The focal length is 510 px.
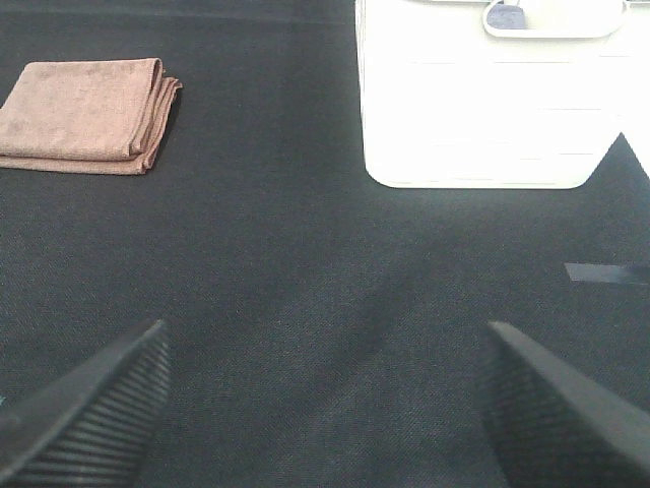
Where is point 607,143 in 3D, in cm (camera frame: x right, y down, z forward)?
(23.9, -7.0, 43.3)

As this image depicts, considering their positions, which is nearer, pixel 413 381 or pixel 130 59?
pixel 413 381

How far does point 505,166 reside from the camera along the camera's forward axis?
459 millimetres

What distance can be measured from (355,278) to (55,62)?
424 mm

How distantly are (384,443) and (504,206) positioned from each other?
0.248 meters

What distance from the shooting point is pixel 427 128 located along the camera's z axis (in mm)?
420

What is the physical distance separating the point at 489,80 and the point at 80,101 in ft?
1.335

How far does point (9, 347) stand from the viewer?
38.2cm

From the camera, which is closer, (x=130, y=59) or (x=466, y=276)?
(x=466, y=276)

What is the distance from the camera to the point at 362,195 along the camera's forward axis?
0.483 metres

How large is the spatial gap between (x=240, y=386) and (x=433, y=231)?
0.701 feet

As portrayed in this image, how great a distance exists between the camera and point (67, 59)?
2.008 feet

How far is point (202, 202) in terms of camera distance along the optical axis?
1.558 feet

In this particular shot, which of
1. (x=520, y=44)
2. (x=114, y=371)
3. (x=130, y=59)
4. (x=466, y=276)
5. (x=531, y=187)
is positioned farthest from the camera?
(x=130, y=59)

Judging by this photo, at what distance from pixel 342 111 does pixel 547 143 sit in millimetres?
220

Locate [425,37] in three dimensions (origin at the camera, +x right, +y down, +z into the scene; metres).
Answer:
(0.068, -0.129, 0.349)

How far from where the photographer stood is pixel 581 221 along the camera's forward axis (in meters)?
0.468

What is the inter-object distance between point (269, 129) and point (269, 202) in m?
0.104

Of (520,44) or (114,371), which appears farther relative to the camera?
(520,44)

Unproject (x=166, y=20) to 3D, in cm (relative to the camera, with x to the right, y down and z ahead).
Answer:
(-20.8, -26.9, 67.1)

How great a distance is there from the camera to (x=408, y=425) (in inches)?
13.79

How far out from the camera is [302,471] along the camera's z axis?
0.331 metres

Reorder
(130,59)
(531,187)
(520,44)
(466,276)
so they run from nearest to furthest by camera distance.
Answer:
(520,44) < (466,276) < (531,187) < (130,59)
